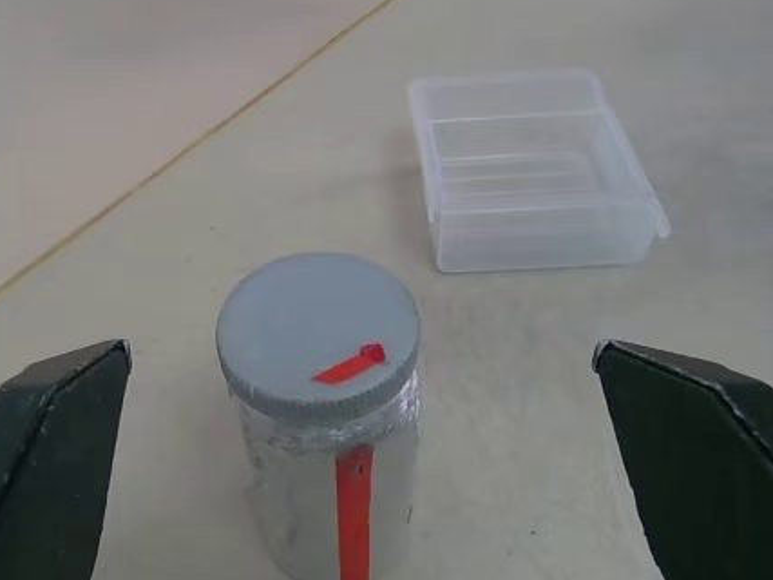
1. So how far away from us is the lid at [315, 334] in this picture (millimeters)? A rough figure will do. Number only.
162
2. The lid at [315, 334] — how wide is it in reality (millimeters)? A rough figure will do. Number only.
45
